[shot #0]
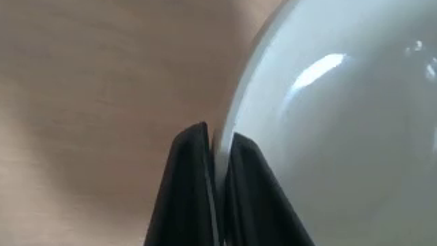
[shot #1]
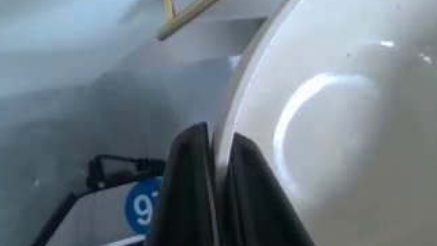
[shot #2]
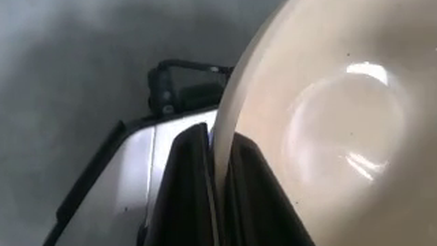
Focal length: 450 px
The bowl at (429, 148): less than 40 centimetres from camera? Yes.
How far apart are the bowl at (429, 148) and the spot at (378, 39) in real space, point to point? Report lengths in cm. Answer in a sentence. The vector from the bowl at (429, 148) to the spot at (378, 39) has a length of 4.6 centimetres.
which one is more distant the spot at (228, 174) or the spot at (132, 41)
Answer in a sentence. Of the spot at (228, 174) and the spot at (132, 41), the one sitting further away is the spot at (132, 41).
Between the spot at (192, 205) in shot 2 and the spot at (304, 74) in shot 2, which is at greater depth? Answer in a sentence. Given the spot at (192, 205) in shot 2 and the spot at (304, 74) in shot 2, the farther one from the lens is the spot at (304, 74) in shot 2.
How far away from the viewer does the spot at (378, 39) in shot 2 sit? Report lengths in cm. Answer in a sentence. The z-distance from the camera to the spot at (378, 39) in shot 2 is 15.7 centimetres.
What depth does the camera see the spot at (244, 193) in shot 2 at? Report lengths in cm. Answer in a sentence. Measured from the camera, the spot at (244, 193) in shot 2 is 9.2 centimetres away.
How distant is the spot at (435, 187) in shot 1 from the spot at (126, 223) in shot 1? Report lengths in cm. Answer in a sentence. The spot at (126, 223) in shot 1 and the spot at (435, 187) in shot 1 sit about 55.6 centimetres from each other.
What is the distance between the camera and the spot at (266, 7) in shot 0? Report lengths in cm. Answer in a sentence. Measured from the camera, the spot at (266, 7) in shot 0 is 21.6 centimetres away.
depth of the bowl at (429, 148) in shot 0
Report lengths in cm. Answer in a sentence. In camera coordinates, the bowl at (429, 148) in shot 0 has a depth of 16.1 centimetres.
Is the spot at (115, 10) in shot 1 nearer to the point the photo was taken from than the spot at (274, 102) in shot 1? No.
